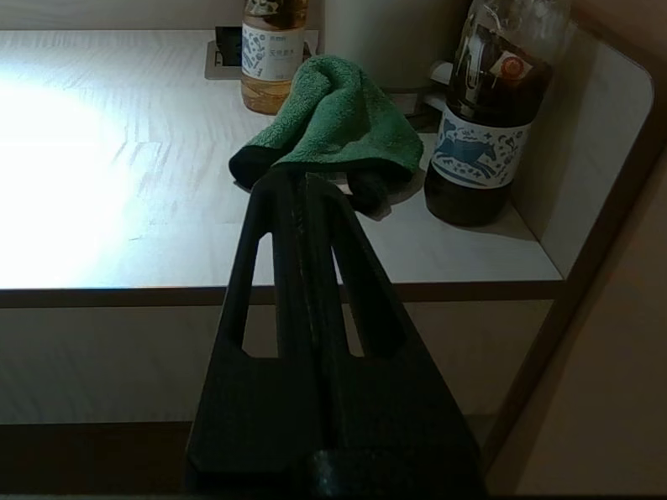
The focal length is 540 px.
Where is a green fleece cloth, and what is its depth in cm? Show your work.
Position in the image: (339, 131)
Edges: (279, 111), (388, 192)
Apparent size = sqrt((388 - 279)^2 + (192 - 111)^2) = 136 px
True size: about 11.0 cm
Depth = focal length * true size / apparent size = 540 * 11.0 / 136 = 43.7 cm
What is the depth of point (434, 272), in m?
0.40
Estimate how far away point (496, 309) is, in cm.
40.8
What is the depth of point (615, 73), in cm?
33.1
